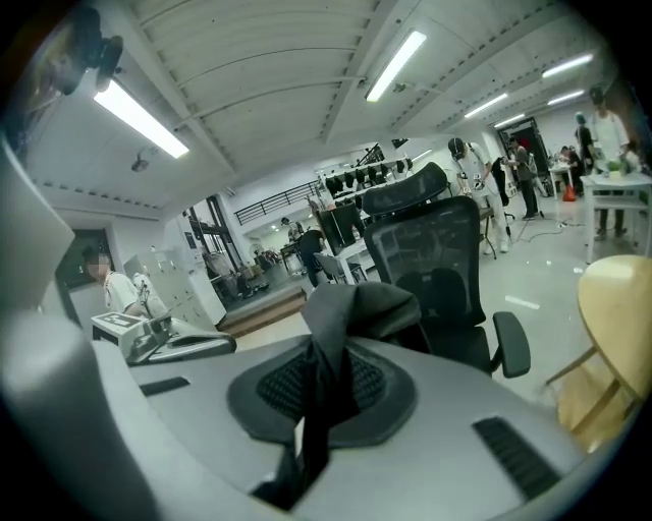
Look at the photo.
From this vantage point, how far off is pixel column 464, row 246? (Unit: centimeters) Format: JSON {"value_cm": 48.6}
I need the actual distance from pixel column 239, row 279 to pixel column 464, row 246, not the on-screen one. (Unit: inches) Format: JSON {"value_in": 179.1}
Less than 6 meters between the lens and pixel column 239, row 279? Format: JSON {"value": true}
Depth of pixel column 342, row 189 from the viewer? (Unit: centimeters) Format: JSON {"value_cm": 237.8}
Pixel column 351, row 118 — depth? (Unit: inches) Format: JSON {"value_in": 90.0}
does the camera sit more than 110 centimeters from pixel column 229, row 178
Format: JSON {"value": true}
